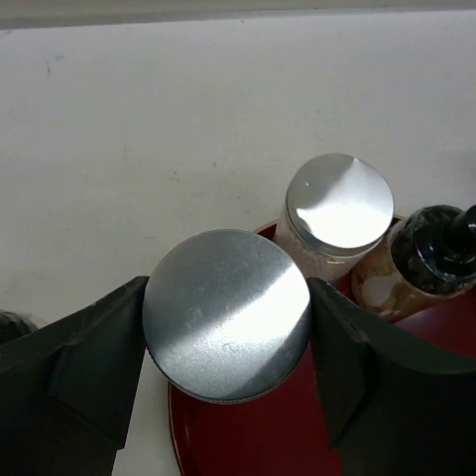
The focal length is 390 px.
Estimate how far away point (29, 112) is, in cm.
40.1
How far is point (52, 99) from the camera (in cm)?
40.8
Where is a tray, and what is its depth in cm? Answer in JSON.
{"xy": [253, 441], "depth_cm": 30.1}
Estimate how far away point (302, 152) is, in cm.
39.9
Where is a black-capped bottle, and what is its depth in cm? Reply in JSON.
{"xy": [438, 250], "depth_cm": 23.9}
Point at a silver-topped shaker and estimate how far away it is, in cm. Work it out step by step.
Location: (226, 297)
Edge pixels: (226, 229), (226, 403)
Apparent size = 403 − 229 = 174 px
Real size ≈ 5.7 cm
Depth = focal length × real size / apparent size = 390 × 5.7 / 174 = 12.8 cm
